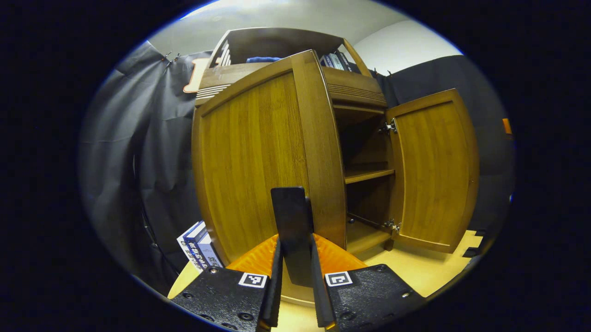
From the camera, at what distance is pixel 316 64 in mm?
129

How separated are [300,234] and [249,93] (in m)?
0.197

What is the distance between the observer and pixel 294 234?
0.357ft

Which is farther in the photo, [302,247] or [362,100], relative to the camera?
[362,100]

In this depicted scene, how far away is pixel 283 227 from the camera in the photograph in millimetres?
111

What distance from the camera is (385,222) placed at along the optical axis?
1.444ft

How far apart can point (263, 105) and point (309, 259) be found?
0.192m

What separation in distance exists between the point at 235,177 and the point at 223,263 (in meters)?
0.274

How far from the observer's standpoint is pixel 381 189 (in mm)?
455

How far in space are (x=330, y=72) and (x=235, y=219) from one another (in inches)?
18.01

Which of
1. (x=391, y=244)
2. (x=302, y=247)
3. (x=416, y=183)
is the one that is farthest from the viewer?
(x=391, y=244)

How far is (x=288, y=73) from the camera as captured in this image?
5.60 inches

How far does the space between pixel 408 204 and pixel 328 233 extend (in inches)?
14.37

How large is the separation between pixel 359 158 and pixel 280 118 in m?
0.473

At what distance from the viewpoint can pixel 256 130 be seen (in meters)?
0.167

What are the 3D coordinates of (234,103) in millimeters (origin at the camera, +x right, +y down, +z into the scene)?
(-86, -108, 179)

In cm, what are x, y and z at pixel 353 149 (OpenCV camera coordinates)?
(24.3, -9.4, 56.9)

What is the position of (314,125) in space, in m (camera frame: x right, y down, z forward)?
(0.019, -0.049, 0.138)

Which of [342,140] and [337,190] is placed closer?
[337,190]

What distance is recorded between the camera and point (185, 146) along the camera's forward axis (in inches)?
20.99

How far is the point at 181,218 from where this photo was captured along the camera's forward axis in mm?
491

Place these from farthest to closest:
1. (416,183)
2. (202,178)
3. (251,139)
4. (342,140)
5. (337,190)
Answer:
(342,140), (416,183), (202,178), (251,139), (337,190)
